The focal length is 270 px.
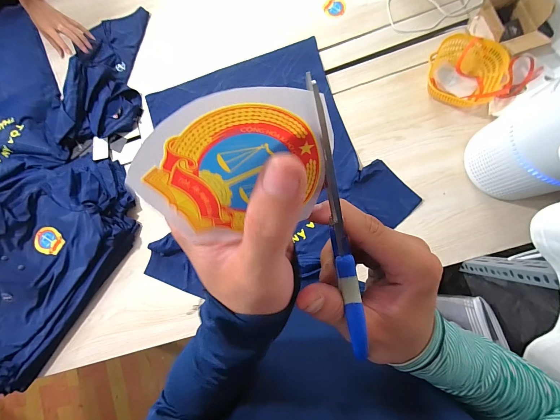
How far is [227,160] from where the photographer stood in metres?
0.107

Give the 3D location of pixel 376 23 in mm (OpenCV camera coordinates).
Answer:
(274, -528, 764)

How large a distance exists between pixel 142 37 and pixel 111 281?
29.61 inches

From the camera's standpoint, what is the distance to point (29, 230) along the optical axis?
736mm

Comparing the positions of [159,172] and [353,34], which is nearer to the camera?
[159,172]

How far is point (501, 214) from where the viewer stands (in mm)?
662

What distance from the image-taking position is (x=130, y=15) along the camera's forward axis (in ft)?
2.826

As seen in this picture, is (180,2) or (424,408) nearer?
(424,408)

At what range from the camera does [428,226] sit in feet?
2.256

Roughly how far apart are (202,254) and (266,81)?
0.736 meters

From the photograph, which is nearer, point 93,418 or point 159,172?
point 159,172

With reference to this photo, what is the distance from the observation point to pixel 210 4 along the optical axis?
33.50 inches

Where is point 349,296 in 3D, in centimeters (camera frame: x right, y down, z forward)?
(4.0, 5.0, 15.5)

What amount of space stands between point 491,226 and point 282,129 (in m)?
0.775

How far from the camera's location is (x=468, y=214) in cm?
68.0

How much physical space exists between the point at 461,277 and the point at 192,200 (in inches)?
32.43

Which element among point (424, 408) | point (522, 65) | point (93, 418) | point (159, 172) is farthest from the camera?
point (93, 418)

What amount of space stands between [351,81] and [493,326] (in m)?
0.719

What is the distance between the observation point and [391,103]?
0.733 metres

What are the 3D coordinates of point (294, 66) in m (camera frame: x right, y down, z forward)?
(0.040, -0.407, 0.766)

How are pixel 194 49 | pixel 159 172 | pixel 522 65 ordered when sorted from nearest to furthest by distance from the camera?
pixel 159 172 < pixel 522 65 < pixel 194 49

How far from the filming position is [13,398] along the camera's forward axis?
1517mm

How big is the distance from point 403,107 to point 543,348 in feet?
1.935
